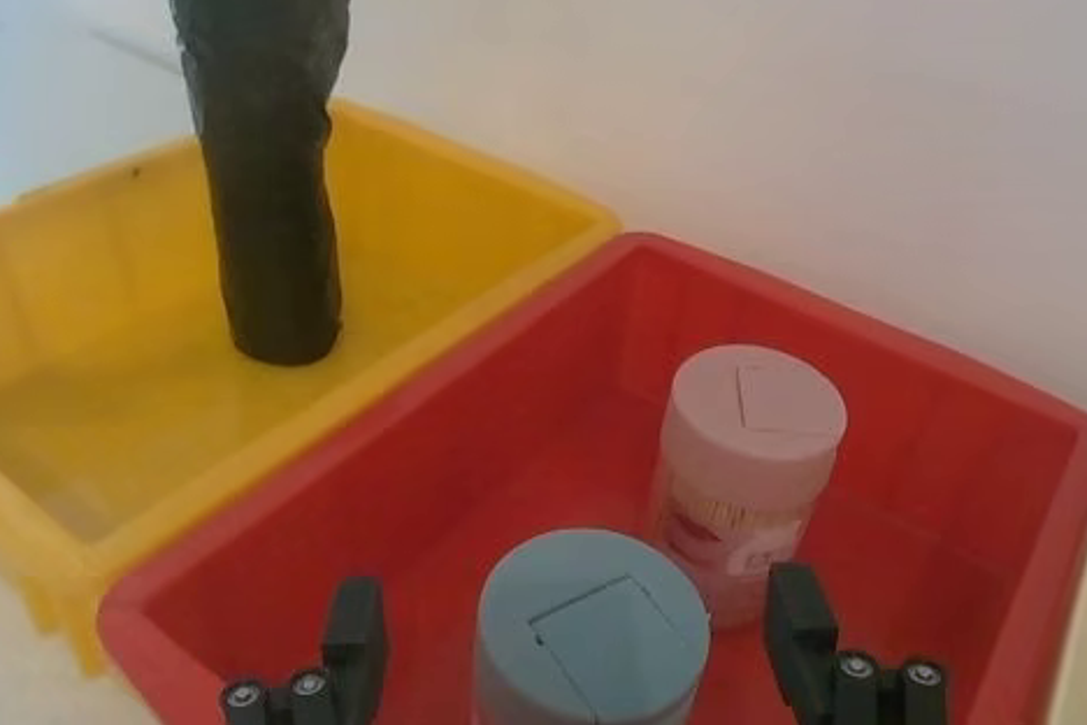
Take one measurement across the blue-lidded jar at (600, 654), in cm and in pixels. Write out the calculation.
Real size ~ 4.8 cm
Edge pixels: (474, 654), (707, 654)
Apparent size = 707 - 474 = 233 px
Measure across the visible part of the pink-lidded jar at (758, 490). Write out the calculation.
Real size ~ 4.6 cm
Edge pixels: (660, 457), (814, 510)
Apparent size = sqrt((814 - 660)**2 + (510 - 457)**2) = 163 px
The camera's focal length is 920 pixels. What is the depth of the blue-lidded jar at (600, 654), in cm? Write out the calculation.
Depth = focal length * real size / apparent size = 920 * 4.8 / 233 = 19.0 cm
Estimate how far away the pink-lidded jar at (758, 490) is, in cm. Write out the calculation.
Depth = focal length * real size / apparent size = 920 * 4.6 / 163 = 26.0 cm
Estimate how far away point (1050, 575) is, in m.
0.228
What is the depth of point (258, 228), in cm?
33.0
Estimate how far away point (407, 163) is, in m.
0.401
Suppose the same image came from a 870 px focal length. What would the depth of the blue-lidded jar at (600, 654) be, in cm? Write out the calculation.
Depth = focal length * real size / apparent size = 870 * 4.8 / 233 = 17.9 cm
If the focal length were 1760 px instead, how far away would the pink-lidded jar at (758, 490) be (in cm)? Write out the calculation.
Depth = focal length * real size / apparent size = 1760 * 4.6 / 163 = 49.7 cm
